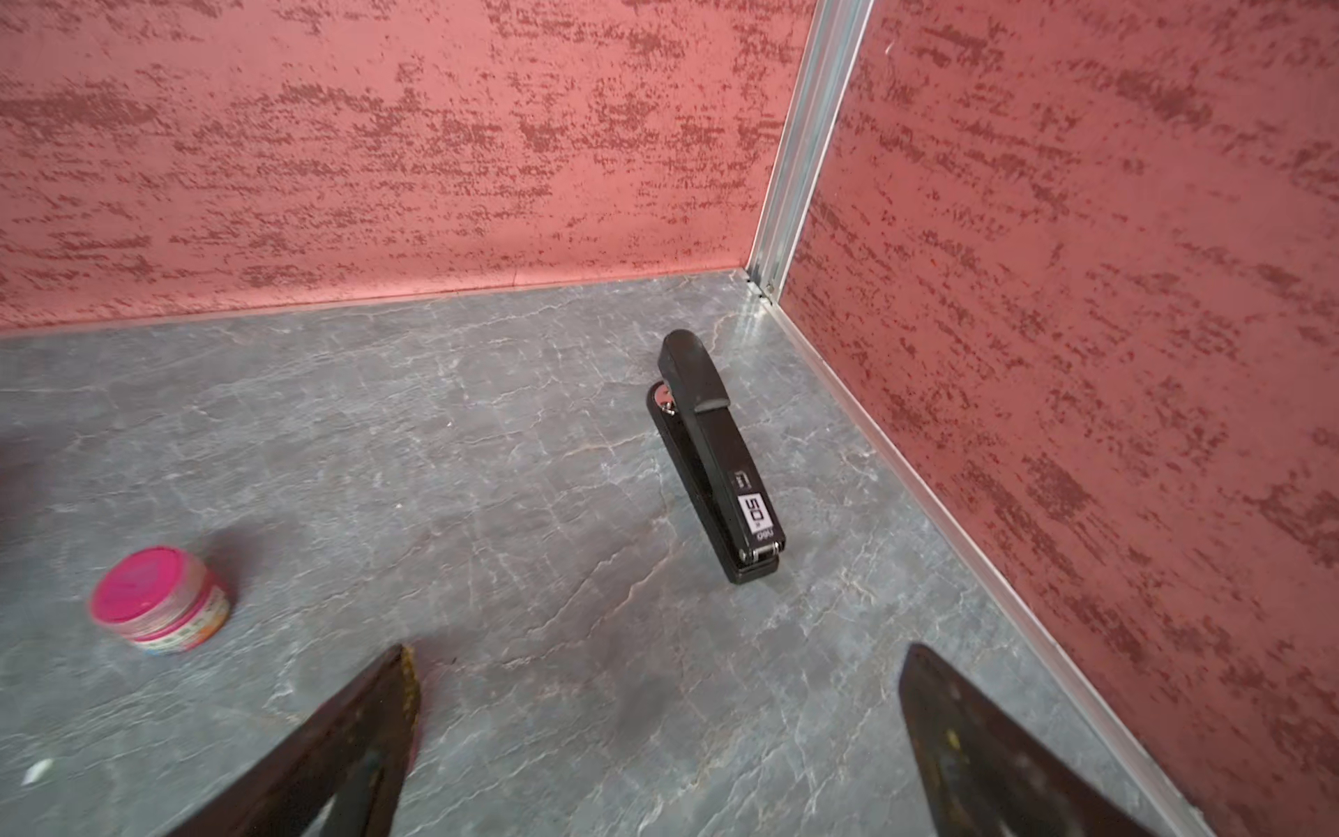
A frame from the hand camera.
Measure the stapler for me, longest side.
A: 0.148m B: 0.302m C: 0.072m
A
